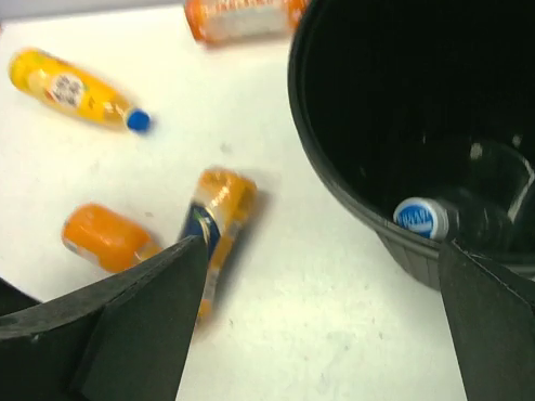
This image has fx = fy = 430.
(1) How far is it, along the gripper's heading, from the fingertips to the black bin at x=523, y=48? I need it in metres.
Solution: Along the gripper's pointing direction, the black bin at x=523, y=48 lies ahead of the fingertips by 0.24 metres.
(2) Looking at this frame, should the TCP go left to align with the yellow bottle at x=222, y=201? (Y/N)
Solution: Y
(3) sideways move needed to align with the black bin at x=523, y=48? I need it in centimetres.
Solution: The arm's lateral step to align the jaws with the black bin at x=523, y=48 is 16 centimetres to the right.
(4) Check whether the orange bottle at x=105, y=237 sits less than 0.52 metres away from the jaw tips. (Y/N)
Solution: Y
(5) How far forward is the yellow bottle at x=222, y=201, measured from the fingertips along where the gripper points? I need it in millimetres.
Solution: The forward offset of the yellow bottle at x=222, y=201 from the gripper's fingertips along the gripper's axis is 209 millimetres.
